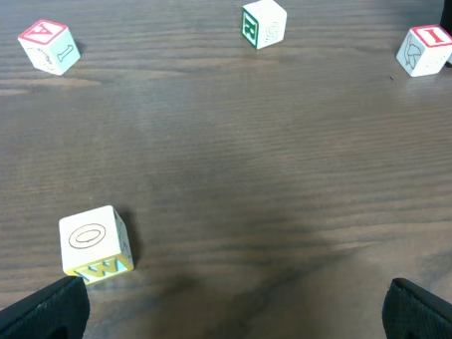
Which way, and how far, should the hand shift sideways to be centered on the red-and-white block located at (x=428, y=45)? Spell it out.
Right: sixteen centimetres
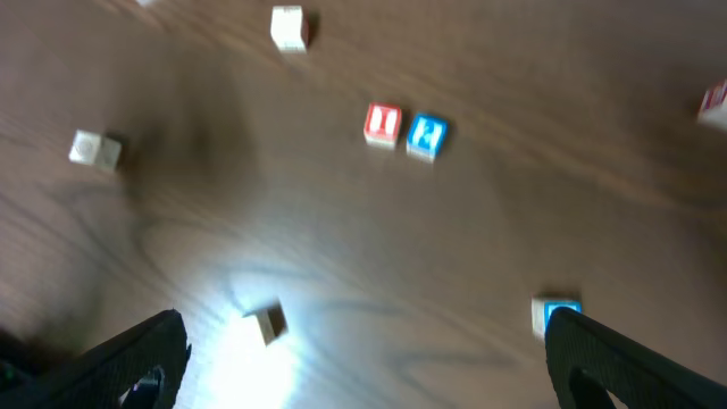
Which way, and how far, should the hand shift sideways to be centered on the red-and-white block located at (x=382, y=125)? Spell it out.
Right: two centimetres
